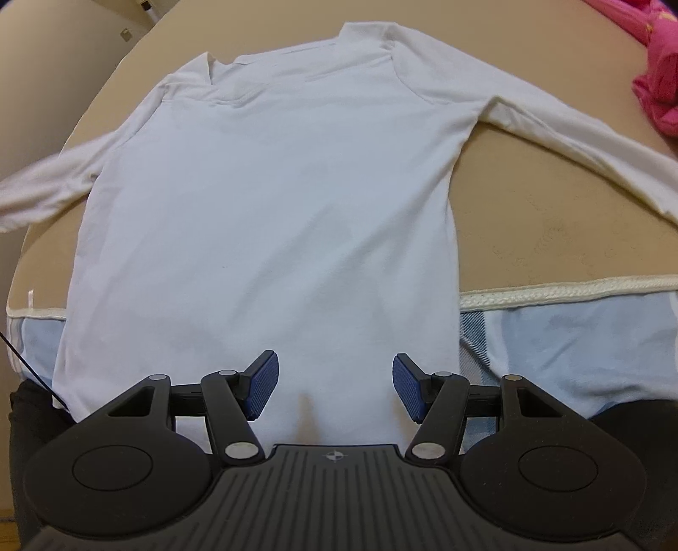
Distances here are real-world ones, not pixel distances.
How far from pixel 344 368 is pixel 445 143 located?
0.183 meters

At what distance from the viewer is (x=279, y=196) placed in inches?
8.96

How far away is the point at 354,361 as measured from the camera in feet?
0.601

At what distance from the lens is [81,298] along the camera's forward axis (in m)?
0.246

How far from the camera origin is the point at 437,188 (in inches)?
8.11

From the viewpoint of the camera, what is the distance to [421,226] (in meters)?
0.200

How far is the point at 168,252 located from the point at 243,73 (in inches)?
9.50

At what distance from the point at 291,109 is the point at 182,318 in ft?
0.677

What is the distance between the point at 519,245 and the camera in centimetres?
21.2

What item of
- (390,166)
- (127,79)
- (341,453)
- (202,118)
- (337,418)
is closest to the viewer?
(341,453)

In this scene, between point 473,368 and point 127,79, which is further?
point 127,79

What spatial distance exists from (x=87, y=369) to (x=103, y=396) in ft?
0.119

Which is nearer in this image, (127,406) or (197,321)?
(127,406)

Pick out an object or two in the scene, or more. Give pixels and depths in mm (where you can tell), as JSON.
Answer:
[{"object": "pink garment", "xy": [652, 68]}, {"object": "white long-sleeved shirt", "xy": [262, 221], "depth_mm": 224}]

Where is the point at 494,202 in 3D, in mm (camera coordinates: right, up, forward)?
(124, 68, 222)

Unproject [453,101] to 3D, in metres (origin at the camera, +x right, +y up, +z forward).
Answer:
(0.102, 0.167, 0.232)

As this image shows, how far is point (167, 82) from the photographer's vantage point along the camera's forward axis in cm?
33.8

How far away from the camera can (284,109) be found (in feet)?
0.847
